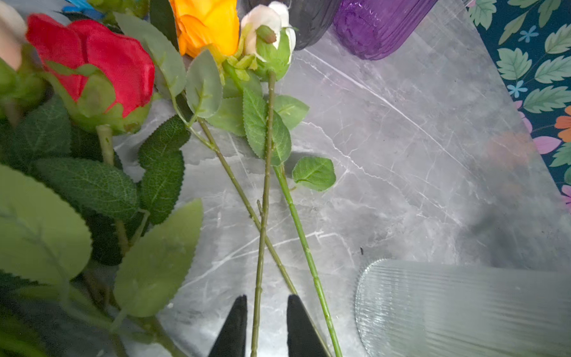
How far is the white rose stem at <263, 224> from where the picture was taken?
It's 17.1 cm away.

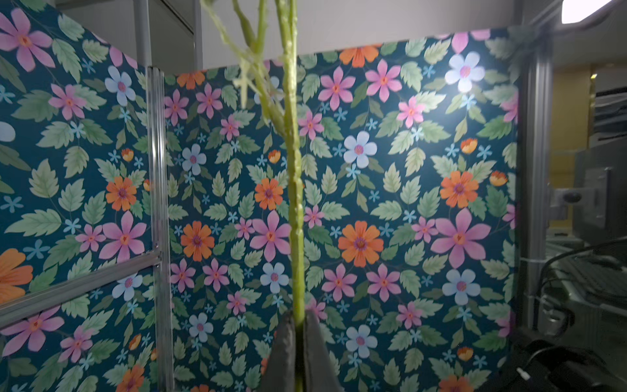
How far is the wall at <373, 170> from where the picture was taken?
It's 59.1 cm away.

